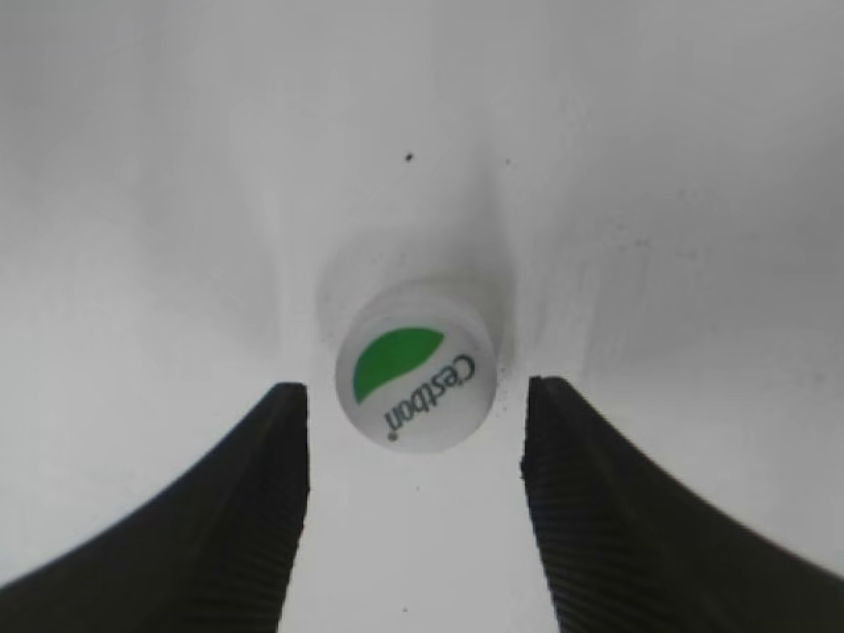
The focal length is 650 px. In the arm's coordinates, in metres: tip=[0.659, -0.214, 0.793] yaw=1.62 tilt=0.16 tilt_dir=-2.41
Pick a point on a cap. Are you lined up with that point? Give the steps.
Cap: pixel (416, 376)
Spot straight below the gripper: (425, 389)
Gap right in the image ≈ 0.000 m
Gap up in the image ≈ 0.012 m
Image right, in the arm's axes = (cos(yaw), sin(yaw)) = (cos(1.62), sin(1.62)) = (-0.049, 0.999)
Image up, in the arm's axes = (-sin(yaw), cos(yaw)) = (-0.999, -0.049)
Move = gap right × image right + gap up × image up = 0.000 × (-0.049, 0.999) + 0.012 × (-0.999, -0.049) = (-0.012, -0.001) m
Goal = tip + move = (0.659, -0.214) + (-0.012, -0.001) = (0.647, -0.215) m
Length of the move = √((-0.012)² + (-0.001)²) = 0.012 m
Lined up (within 0.02 m)? 0.012 < 0.02, so yes
